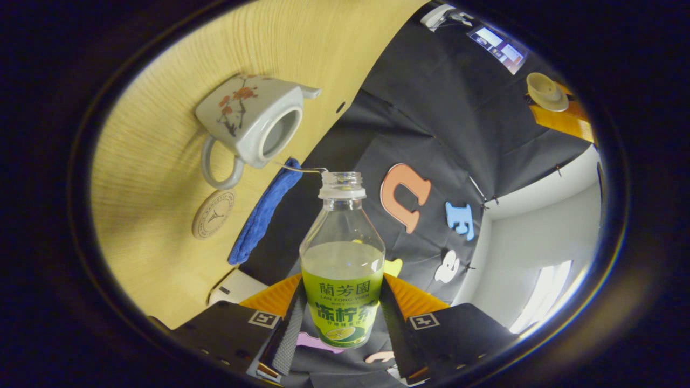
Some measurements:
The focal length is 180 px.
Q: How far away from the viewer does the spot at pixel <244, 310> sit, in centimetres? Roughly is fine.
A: 6 centimetres
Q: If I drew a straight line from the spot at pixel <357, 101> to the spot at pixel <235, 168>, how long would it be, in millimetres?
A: 948 millimetres
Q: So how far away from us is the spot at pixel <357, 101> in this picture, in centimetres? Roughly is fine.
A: 84 centimetres
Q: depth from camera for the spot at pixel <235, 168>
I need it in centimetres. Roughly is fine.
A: 12 centimetres
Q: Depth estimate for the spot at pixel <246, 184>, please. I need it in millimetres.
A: 282 millimetres
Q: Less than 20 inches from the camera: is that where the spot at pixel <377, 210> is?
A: no
